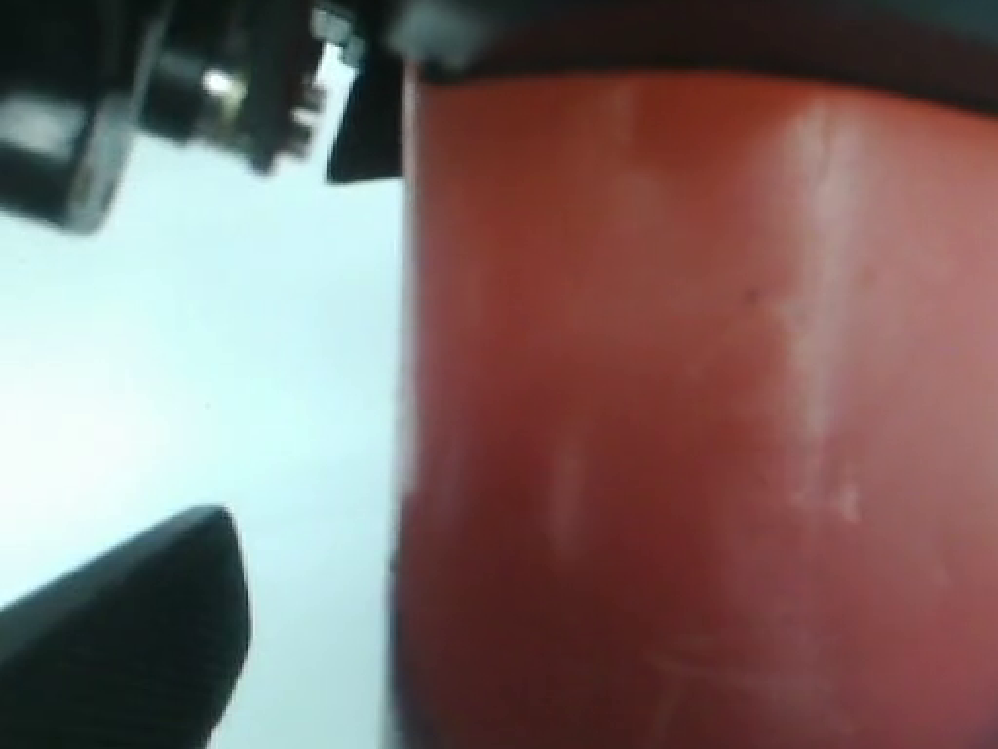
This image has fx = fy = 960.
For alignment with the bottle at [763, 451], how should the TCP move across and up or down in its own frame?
0.3 in to the right / 1.6 in up

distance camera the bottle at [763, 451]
2.8 in

